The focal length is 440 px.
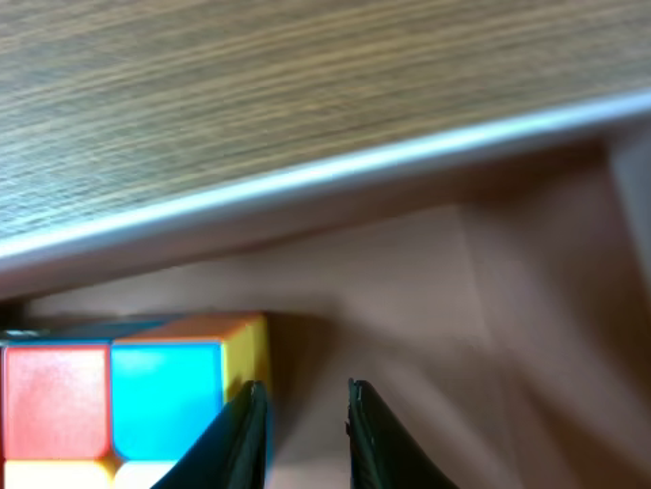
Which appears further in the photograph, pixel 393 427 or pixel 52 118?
pixel 52 118

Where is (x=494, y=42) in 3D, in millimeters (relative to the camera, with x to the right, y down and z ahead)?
(55, -66, 144)

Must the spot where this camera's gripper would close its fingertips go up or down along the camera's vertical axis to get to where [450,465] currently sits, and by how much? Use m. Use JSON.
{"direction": "down", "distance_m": 0.034}

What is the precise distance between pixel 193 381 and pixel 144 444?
1.7 cm

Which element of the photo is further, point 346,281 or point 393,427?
point 346,281

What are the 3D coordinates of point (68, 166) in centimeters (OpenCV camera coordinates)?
(-8.8, -2.7, 14.8)

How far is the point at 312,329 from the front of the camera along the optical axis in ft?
0.46

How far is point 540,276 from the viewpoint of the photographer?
0.14 meters

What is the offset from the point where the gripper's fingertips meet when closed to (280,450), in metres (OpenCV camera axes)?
(-0.010, 0.031, 0.044)

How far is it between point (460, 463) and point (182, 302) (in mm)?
101

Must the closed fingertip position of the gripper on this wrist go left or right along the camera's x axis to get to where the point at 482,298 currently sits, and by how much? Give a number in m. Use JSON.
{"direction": "right", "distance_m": 0.053}

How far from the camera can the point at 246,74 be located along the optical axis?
0.15m

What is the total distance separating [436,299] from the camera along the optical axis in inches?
5.49

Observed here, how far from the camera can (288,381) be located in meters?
0.14

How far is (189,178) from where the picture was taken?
14.6 centimetres

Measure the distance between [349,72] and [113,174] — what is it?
0.284ft

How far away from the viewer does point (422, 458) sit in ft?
0.20

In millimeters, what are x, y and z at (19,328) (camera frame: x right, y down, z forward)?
(-103, 28, 144)

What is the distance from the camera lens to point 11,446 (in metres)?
0.10

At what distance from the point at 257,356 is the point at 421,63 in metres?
0.11

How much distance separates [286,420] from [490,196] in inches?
3.75

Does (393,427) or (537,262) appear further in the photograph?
(537,262)

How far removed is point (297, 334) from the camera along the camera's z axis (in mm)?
141

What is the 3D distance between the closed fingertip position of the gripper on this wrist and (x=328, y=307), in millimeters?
48

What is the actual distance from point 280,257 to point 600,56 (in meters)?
0.12
